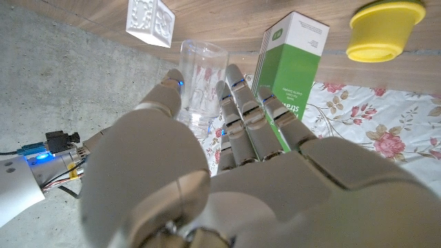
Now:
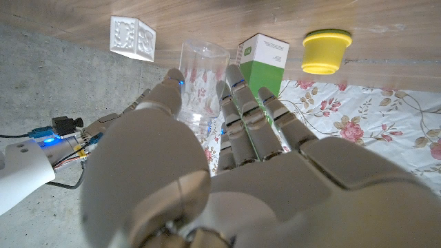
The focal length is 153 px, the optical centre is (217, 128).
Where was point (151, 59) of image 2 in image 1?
[168, 45]
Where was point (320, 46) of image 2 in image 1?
[378, 22]
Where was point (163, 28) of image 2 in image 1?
[183, 10]
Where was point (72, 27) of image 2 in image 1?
[94, 14]
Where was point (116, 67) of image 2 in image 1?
[135, 61]
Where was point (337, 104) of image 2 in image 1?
[372, 111]
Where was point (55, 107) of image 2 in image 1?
[75, 96]
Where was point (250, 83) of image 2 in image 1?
[277, 73]
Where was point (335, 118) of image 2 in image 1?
[369, 127]
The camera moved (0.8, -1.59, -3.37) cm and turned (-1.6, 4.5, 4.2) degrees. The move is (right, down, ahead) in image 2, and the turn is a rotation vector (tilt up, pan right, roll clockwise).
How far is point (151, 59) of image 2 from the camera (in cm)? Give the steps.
Same point in image 1: (168, 45)
Lens distortion: small, but non-square pixels can throw off triangulation
Estimated depth: about 30.7 cm
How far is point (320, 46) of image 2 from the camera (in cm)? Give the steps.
Same point in image 1: (378, 22)
Lens distortion: small, but non-square pixels can throw off triangulation
Estimated depth: about 19.0 cm
